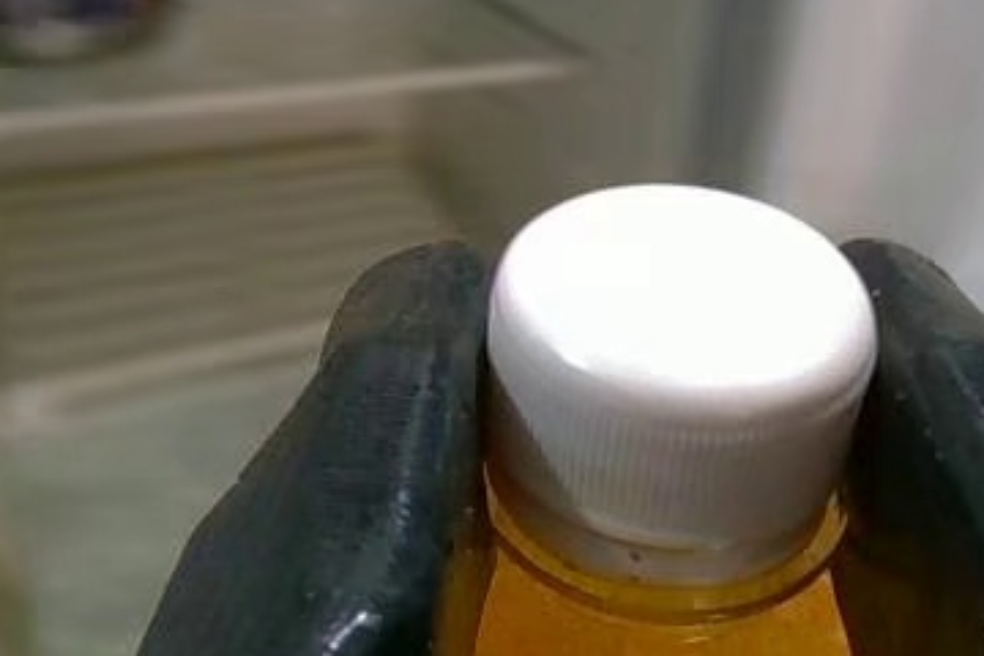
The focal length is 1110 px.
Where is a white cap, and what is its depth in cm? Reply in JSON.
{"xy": [681, 332], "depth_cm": 7.5}
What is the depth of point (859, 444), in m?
0.081
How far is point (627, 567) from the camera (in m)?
0.078
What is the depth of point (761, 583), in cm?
7.9
